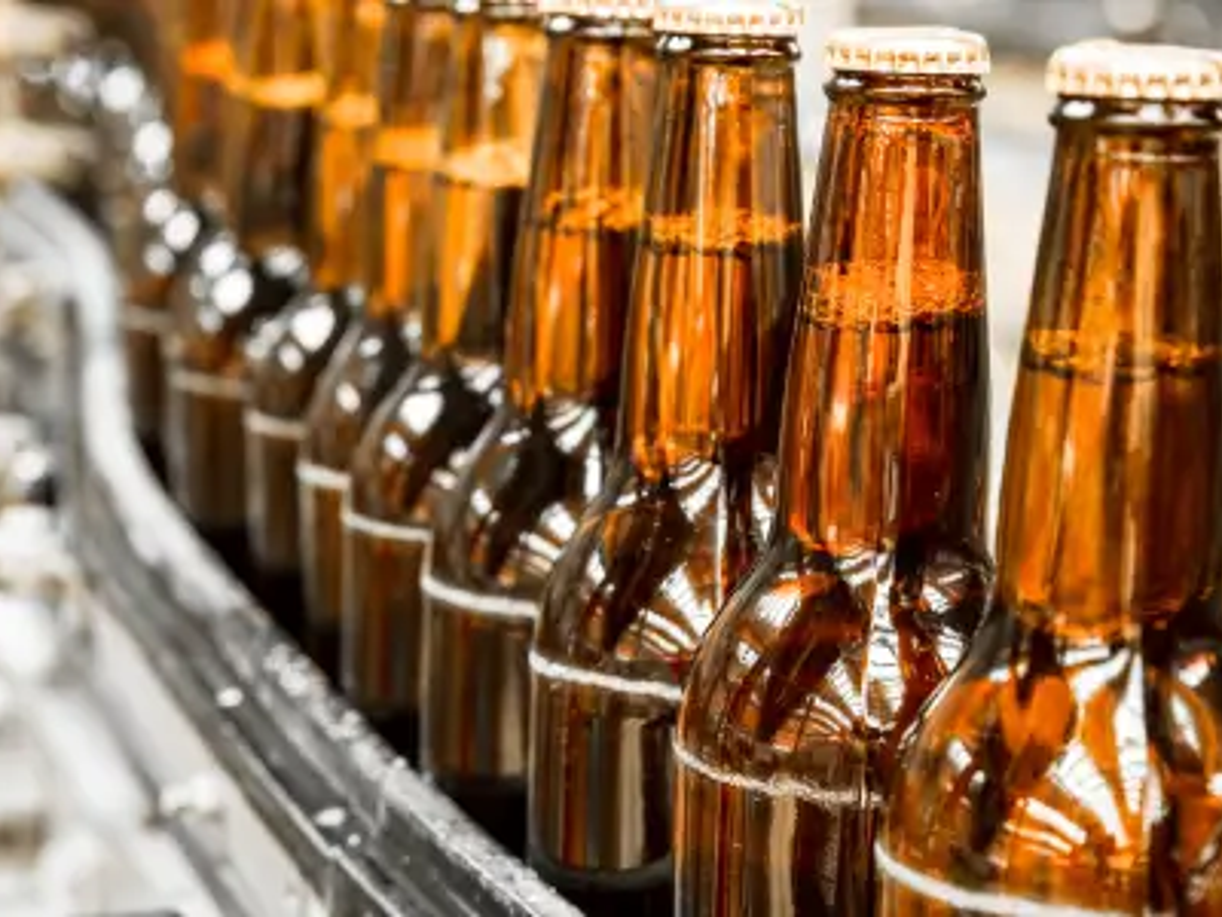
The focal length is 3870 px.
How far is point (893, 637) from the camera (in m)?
0.68
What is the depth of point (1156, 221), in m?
0.61
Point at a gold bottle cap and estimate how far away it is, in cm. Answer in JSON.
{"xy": [1141, 71], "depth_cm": 59.5}
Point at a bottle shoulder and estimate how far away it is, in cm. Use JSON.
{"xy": [829, 655], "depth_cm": 68.4}
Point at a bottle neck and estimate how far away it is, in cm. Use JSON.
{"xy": [1125, 383], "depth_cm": 61.7}
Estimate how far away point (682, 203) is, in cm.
72.6
